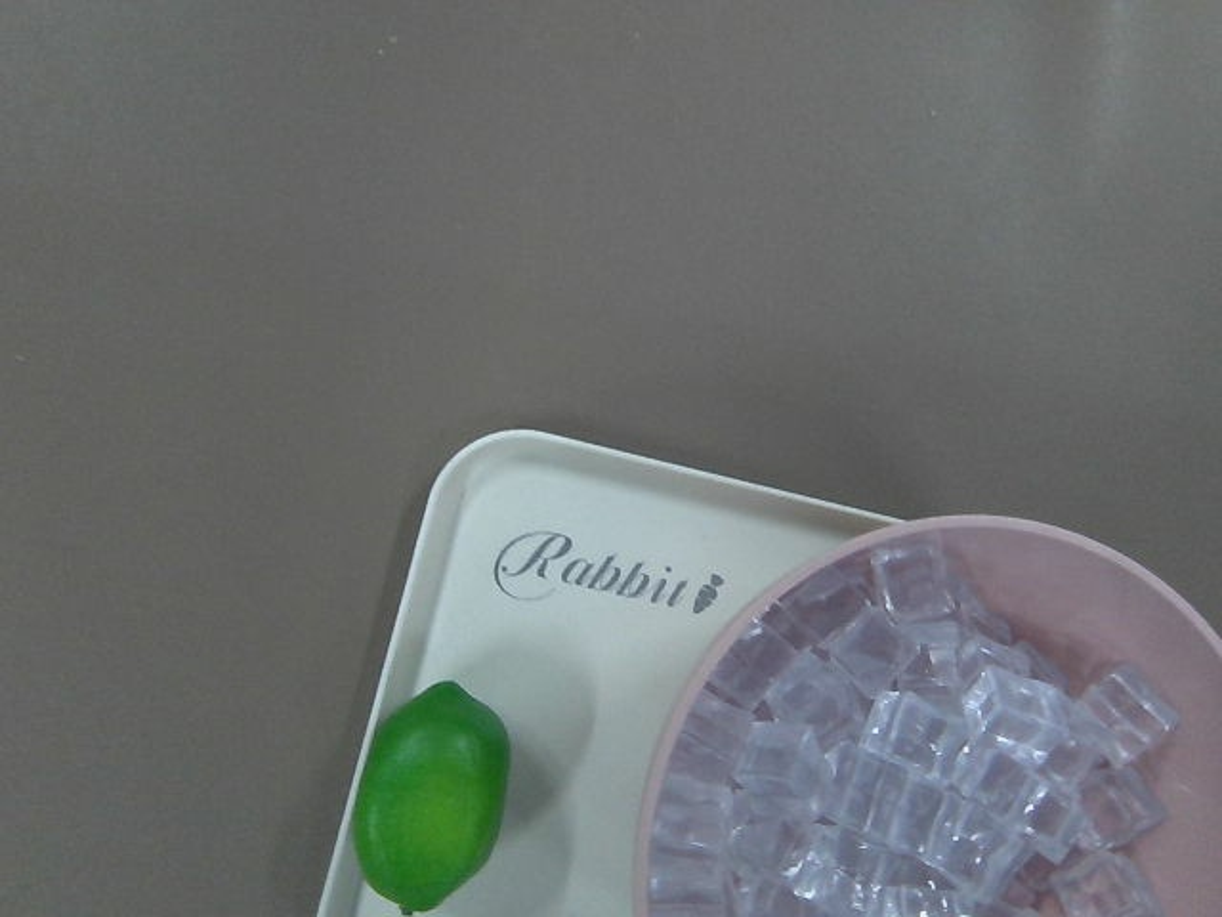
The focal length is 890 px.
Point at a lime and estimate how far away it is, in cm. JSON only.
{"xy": [430, 791], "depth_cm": 28.1}
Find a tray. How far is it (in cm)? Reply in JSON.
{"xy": [579, 572], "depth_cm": 33.9}
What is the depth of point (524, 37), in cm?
35.6
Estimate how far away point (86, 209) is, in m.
0.33
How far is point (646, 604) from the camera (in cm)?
34.2
